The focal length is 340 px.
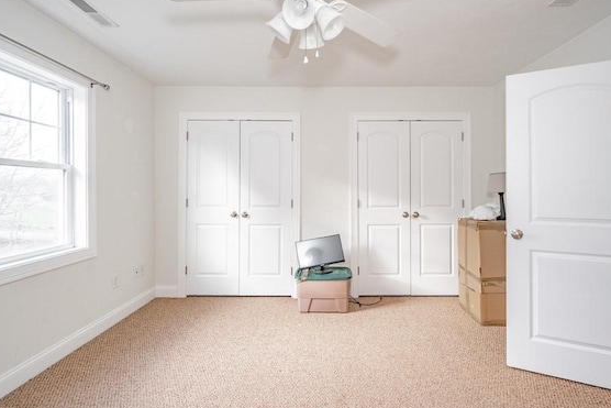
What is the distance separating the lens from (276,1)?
207cm

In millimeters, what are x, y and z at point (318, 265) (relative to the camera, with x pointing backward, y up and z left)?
(-3454, -618, -129)

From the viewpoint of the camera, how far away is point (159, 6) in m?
2.13

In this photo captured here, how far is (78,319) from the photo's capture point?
2632mm

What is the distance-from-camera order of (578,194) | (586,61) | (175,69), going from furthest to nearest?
1. (175,69)
2. (586,61)
3. (578,194)

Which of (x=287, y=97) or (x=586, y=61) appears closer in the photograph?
(x=586, y=61)

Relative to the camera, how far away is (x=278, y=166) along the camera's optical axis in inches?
149

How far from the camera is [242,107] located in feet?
12.4

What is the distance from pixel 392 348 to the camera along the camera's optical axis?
258cm

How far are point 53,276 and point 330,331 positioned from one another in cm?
211

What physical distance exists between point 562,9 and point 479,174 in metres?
1.90

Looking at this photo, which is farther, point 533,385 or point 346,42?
point 346,42

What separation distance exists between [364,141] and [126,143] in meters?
2.44

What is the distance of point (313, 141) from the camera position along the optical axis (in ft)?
12.5

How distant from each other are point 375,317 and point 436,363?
2.93 feet

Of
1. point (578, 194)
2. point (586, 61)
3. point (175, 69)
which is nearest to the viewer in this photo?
point (578, 194)

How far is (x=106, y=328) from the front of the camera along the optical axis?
2935 millimetres

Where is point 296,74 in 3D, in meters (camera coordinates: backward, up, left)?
(-3.35, 1.30, 0.09)

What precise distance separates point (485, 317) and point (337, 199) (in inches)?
70.3

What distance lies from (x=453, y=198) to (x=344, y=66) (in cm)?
189

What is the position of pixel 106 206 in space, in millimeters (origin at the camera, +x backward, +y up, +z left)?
(-2977, -16, 1744)

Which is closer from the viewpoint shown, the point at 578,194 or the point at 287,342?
the point at 578,194

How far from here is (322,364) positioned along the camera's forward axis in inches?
92.2
